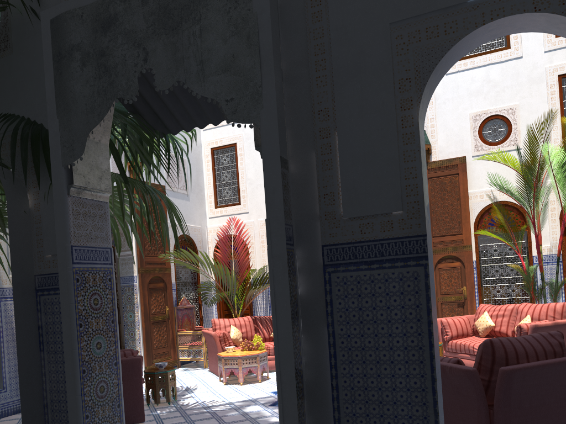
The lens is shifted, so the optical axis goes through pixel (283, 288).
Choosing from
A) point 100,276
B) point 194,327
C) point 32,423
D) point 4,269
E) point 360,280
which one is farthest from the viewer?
point 194,327

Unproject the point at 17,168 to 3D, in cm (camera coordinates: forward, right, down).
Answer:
(293, -161, -73)

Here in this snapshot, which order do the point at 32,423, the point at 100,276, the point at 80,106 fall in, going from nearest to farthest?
the point at 80,106
the point at 100,276
the point at 32,423

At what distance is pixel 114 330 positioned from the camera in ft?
8.64

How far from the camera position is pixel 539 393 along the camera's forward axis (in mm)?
2502

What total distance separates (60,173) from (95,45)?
63cm

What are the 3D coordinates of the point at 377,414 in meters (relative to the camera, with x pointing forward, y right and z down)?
(2.08, 0.41, 0.54)

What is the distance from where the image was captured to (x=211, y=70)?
2.04 metres

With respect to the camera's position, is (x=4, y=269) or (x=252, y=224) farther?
(x=252, y=224)

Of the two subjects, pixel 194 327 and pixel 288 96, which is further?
pixel 194 327

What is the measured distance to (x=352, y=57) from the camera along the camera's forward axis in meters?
2.07

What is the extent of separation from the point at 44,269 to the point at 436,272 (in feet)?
16.0

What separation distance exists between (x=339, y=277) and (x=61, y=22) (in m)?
1.83

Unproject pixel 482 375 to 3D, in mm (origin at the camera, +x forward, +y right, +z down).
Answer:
(2543, 1049, 459)

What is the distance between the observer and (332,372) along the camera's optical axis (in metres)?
2.16

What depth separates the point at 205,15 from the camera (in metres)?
2.03

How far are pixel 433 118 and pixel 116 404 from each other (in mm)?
5518

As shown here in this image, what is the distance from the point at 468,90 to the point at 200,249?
14.3ft

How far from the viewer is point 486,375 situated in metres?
2.53

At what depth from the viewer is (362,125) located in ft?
6.78

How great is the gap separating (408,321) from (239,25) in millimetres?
1401

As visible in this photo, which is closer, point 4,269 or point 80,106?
point 80,106

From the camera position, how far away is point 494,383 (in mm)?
2510
